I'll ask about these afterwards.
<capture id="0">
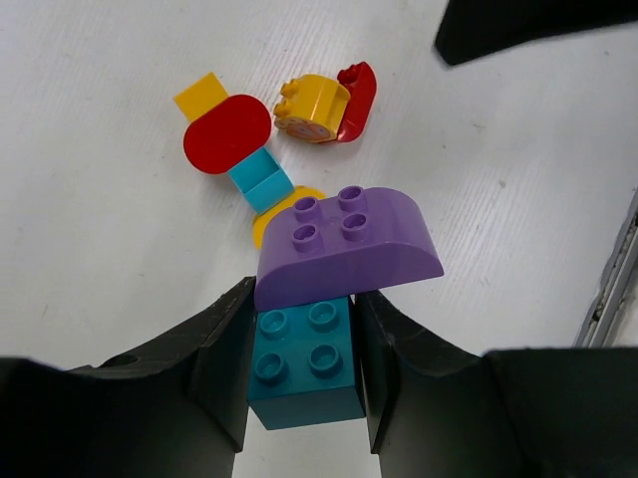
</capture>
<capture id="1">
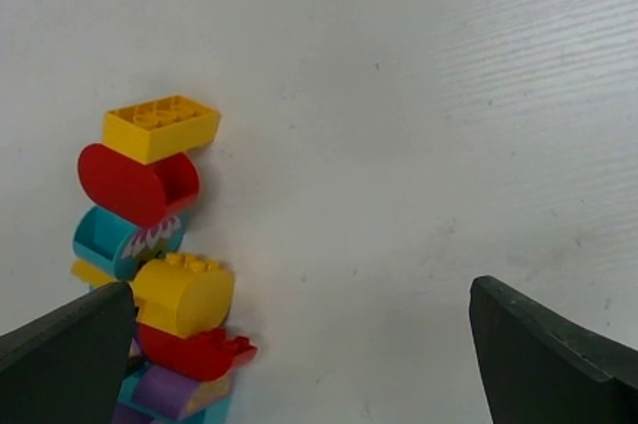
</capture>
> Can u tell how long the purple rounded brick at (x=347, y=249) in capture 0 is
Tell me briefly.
5.7 cm, roughly.
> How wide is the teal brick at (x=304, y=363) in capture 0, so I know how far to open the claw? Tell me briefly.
Looks like 2.9 cm.
